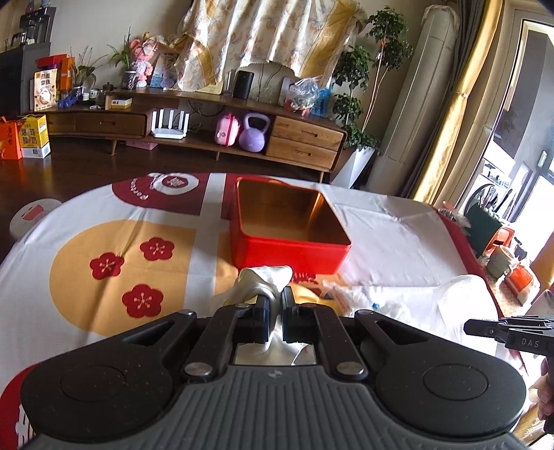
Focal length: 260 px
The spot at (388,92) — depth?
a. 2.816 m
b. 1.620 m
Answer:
b
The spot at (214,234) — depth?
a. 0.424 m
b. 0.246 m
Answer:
a
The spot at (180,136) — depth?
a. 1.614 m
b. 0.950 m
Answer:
a
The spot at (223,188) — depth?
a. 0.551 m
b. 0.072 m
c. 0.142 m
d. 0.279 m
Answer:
a
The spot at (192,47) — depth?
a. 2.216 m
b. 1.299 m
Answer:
b
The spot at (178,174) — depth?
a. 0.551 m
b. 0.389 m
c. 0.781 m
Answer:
a
